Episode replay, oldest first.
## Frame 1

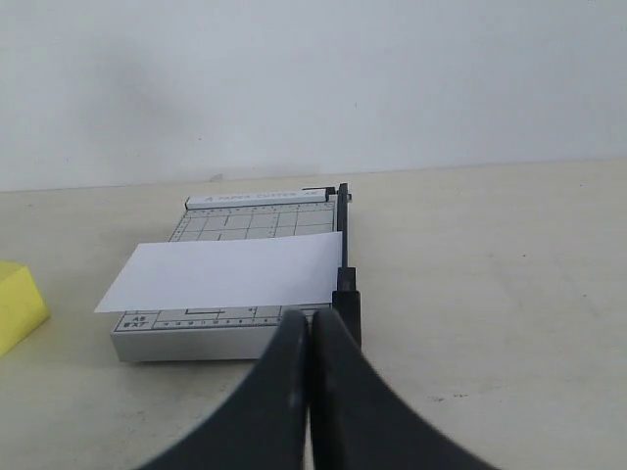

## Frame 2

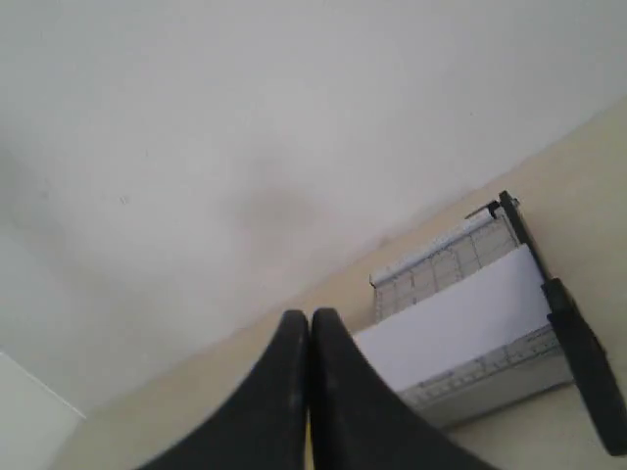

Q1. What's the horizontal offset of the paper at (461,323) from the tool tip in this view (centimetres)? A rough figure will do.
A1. right 14

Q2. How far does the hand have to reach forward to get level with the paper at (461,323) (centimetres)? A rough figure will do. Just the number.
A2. 28

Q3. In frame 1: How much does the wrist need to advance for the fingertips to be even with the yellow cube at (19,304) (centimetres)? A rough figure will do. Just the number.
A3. 29

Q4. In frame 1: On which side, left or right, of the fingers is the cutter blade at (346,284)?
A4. right

